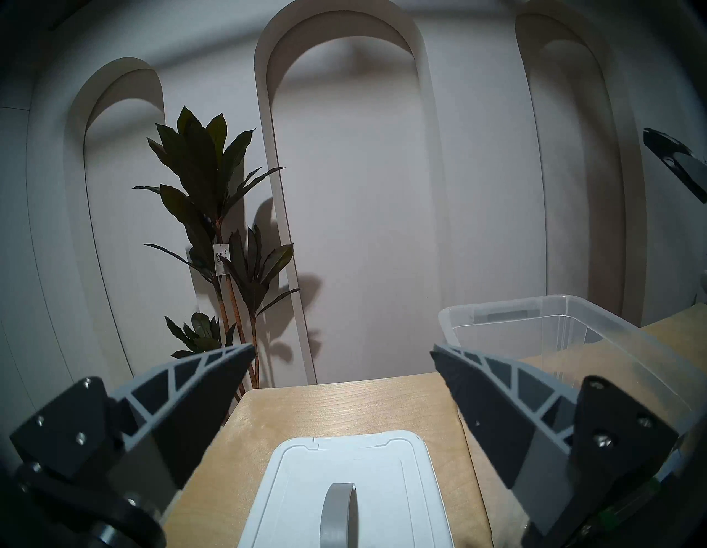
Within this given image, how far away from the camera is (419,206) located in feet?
4.648

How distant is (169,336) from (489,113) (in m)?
2.176

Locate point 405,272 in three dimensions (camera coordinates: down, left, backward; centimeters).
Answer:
(0.0, -31.2, -148.4)

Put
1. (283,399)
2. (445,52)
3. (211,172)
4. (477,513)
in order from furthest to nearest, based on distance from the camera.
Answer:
(445,52) > (211,172) > (283,399) > (477,513)

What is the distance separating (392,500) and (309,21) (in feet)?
6.246

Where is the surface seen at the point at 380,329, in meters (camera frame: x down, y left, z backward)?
(0.328, -0.185, -1.549)

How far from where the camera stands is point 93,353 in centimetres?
146.4

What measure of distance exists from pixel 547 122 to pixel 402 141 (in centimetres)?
87.3

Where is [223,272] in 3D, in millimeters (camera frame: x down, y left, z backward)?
(-1, 516, -1078)

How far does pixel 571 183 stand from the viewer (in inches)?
54.45

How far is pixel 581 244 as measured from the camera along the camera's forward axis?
4.733 ft

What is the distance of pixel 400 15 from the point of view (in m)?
1.104

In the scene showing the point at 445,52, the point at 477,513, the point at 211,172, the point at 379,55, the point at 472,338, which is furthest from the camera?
the point at 379,55

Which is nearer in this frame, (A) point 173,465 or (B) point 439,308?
(A) point 173,465

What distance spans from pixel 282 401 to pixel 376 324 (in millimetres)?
1104

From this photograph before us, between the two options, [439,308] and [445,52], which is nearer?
[445,52]

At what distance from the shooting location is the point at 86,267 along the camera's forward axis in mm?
1436

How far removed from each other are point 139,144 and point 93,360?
1.410m

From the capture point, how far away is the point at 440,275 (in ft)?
4.809

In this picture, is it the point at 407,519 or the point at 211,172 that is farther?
the point at 211,172

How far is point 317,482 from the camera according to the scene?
0.297m

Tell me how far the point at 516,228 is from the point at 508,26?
104.7 cm

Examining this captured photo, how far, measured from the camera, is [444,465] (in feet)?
0.993
